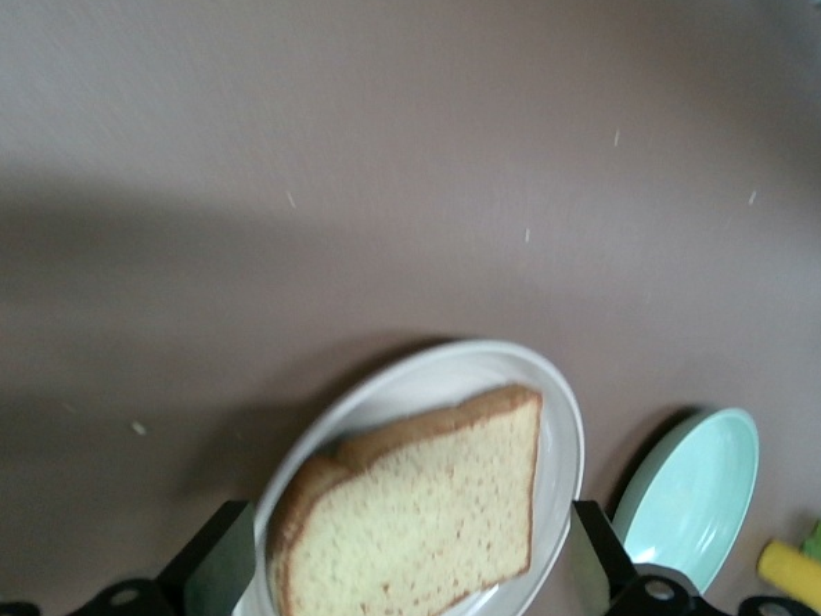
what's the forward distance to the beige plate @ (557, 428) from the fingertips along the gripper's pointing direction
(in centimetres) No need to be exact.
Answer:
About 15 centimetres
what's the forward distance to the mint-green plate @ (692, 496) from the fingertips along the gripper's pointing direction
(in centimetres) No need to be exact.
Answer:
About 30 centimetres
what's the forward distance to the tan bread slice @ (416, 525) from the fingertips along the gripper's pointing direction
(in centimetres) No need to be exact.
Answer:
About 10 centimetres
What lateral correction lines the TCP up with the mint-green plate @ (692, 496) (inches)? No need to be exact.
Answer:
9 inches right
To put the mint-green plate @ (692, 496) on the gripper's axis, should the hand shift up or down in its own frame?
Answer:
Down
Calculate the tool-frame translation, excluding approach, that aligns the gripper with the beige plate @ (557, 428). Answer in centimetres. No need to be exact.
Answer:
7 centimetres right, 2 centimetres down
